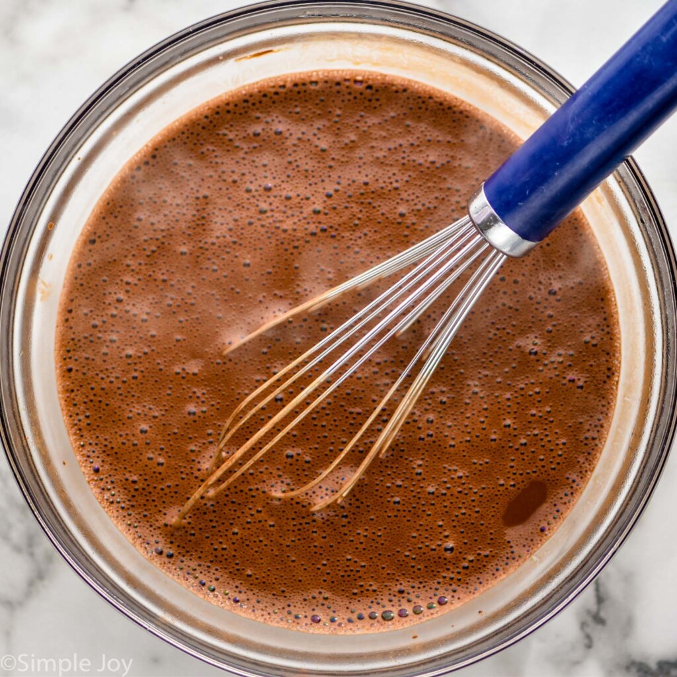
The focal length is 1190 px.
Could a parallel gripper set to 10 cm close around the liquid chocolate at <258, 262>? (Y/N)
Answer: N
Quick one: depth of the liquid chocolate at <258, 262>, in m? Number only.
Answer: 0.405
